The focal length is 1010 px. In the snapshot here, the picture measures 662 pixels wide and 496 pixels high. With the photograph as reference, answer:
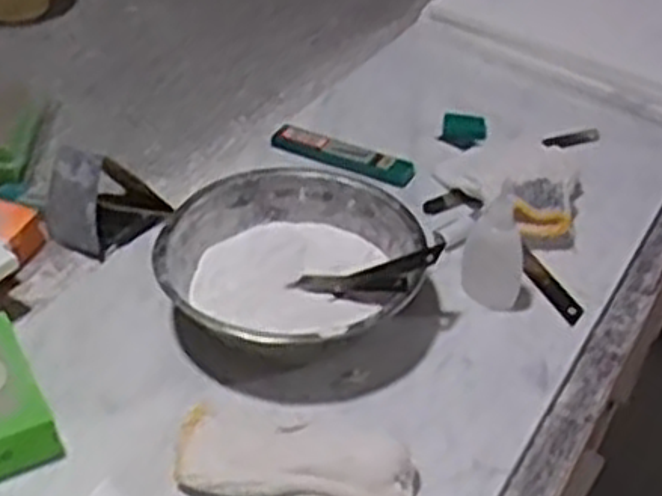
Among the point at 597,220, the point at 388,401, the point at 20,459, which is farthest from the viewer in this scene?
the point at 597,220

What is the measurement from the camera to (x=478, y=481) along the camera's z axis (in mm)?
557

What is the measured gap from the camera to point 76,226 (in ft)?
2.292

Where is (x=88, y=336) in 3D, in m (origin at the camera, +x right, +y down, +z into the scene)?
(-0.143, 0.052, 0.626)

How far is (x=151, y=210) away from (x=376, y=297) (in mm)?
194

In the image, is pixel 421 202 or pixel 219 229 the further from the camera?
pixel 421 202

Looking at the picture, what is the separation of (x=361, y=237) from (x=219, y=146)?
0.187 m

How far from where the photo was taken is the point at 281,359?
62.0 cm

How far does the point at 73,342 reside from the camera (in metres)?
0.619

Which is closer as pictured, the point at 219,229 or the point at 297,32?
the point at 219,229

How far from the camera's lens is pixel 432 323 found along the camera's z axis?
0.658 meters

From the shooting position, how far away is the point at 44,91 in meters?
0.874

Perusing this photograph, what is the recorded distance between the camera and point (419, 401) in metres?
0.610

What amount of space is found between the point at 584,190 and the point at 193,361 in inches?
13.28

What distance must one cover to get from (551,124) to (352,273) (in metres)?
0.291

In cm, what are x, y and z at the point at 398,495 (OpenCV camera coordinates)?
(3.6, 12.8, 53.2)

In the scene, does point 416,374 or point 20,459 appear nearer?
point 20,459

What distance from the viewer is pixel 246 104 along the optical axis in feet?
2.854

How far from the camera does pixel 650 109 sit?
0.858 metres

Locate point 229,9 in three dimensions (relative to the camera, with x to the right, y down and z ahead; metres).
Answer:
(-0.100, -0.237, 1.005)

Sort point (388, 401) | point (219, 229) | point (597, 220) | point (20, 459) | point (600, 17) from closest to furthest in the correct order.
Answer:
point (20, 459)
point (388, 401)
point (219, 229)
point (597, 220)
point (600, 17)

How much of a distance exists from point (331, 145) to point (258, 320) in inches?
8.15

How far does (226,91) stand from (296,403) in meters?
0.375
